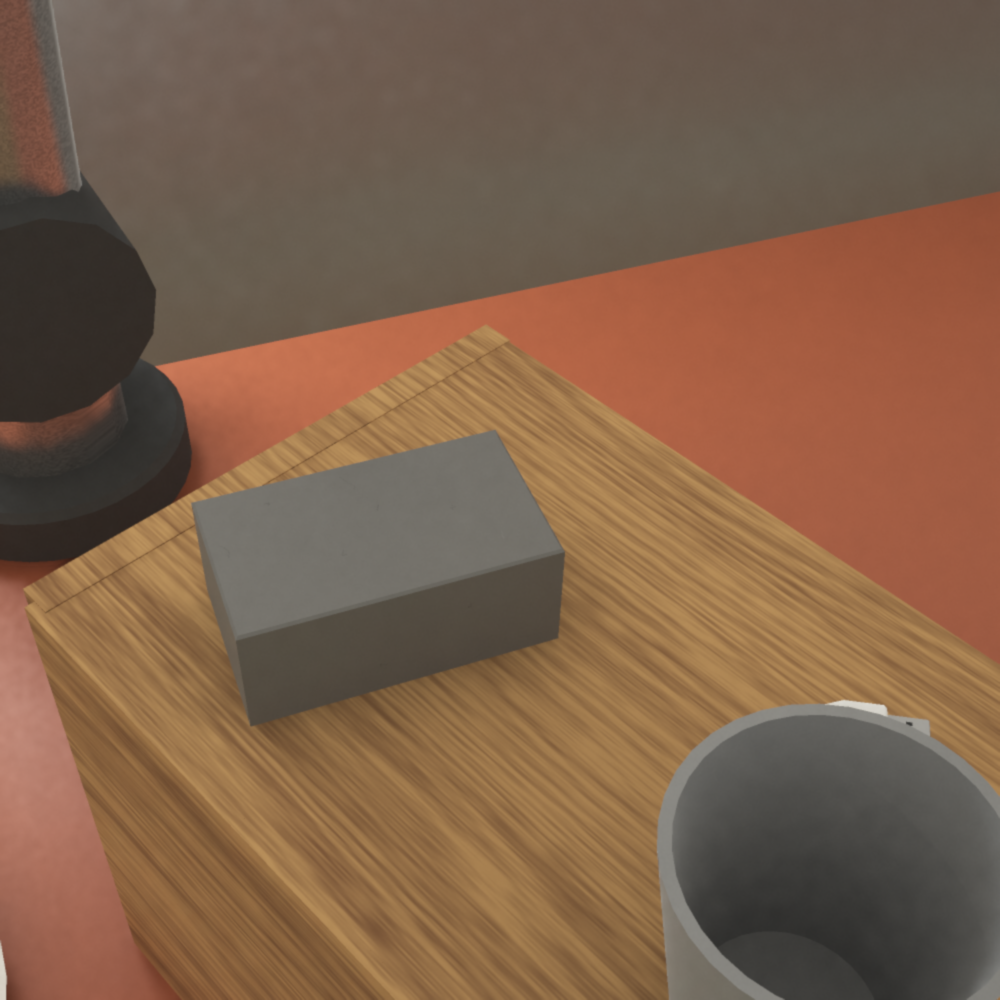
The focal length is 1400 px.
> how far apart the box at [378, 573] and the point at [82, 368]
33.1 centimeters
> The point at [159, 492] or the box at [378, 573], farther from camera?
the point at [159, 492]
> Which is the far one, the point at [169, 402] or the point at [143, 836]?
the point at [169, 402]
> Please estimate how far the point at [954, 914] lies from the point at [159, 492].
51.7 centimeters
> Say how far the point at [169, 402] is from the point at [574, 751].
43.4 centimeters
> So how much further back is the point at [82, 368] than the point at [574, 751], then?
26.8 centimeters
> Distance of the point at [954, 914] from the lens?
30.5 centimeters
